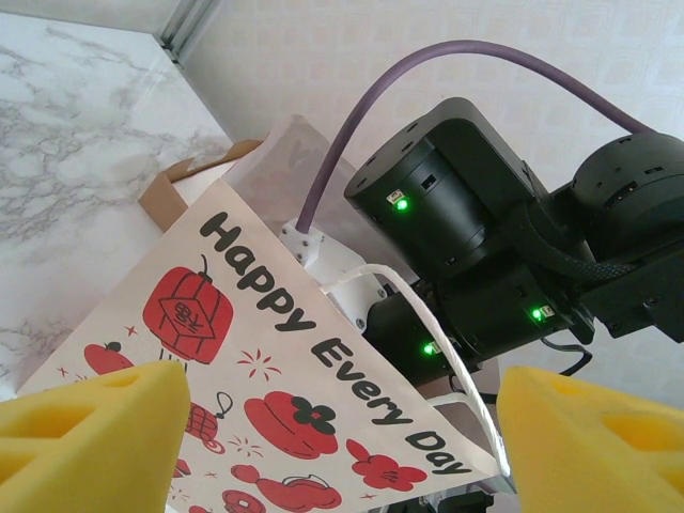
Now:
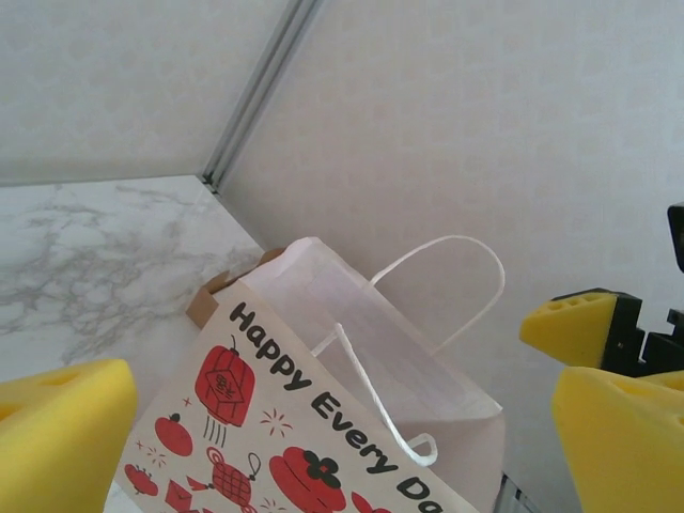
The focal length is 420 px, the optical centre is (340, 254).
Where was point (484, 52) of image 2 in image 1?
out of view
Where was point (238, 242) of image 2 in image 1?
[202, 126]
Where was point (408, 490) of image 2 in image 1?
[419, 441]
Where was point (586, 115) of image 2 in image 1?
[627, 35]
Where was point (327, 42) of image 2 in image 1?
out of view
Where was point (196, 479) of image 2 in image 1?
hidden
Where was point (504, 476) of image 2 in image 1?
hidden
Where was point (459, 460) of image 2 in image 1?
hidden
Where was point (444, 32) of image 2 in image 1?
out of view
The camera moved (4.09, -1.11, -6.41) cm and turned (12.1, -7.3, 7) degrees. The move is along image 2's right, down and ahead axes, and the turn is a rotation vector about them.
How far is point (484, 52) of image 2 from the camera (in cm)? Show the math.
In image 1: out of view, so can't triangulate
Estimated depth ≈ 58.4 cm
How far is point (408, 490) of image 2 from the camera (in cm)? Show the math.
In image 1: (419, 441)
Lens distortion: small
Without the rotation = (419, 441) rotated by (-12.1, 7.3, -7) degrees = (523, 553)
Disparity in x = 523 - 408 = 115 px
Pixels from centre = 523 - 340 = 183 px
Depth = (focal length * move right - pixels from centre * move ahead) / disparity = (420 * 4.09 - 183 * (-6.41)) / 115 = (1717.8 - (-1173.03)) / 115 = 2890.83 / 115 = 25.1 cm
